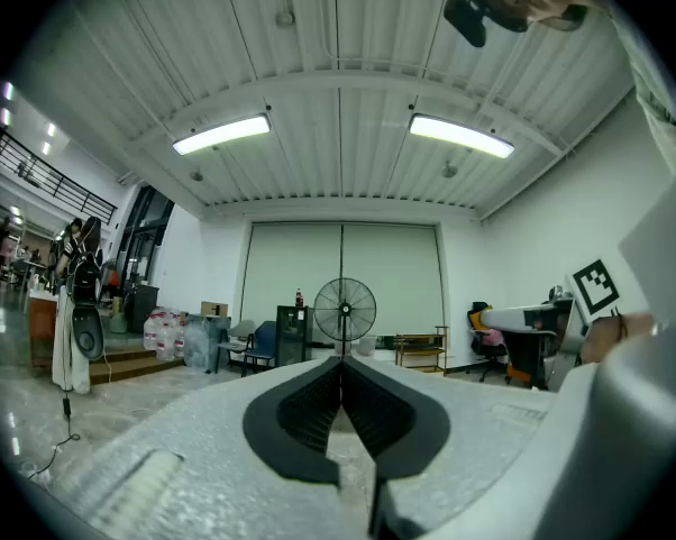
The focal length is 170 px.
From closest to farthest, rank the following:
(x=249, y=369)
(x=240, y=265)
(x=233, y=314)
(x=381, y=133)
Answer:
(x=381, y=133) < (x=249, y=369) < (x=233, y=314) < (x=240, y=265)

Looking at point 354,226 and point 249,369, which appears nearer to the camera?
point 249,369

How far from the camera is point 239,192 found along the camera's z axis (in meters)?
2.65

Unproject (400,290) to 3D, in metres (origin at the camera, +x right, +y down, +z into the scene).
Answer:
(1.048, 0.339, 2.735)

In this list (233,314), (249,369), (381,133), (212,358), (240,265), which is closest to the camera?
(381,133)

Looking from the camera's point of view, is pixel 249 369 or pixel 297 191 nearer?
pixel 249 369

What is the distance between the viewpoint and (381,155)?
1.91m

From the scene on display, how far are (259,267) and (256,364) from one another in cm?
161.8

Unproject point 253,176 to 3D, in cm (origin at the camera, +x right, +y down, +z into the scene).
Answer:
(-131.5, -145.3, 230.0)

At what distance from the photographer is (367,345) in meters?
2.25

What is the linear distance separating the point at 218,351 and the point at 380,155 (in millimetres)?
3495

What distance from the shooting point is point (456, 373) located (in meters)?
2.13

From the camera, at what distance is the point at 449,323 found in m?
2.39

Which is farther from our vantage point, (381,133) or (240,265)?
(240,265)

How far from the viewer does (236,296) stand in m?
2.63

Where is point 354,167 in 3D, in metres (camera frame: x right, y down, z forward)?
(0.224, -1.439, 2.174)

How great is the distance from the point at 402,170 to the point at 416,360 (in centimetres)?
279.2

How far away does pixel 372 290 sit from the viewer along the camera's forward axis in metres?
2.75

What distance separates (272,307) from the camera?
107.27 inches

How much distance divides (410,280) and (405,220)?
1.10m

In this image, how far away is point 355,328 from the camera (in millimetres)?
2081

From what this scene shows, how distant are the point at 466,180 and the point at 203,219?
4.89m

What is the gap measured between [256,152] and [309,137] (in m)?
0.74
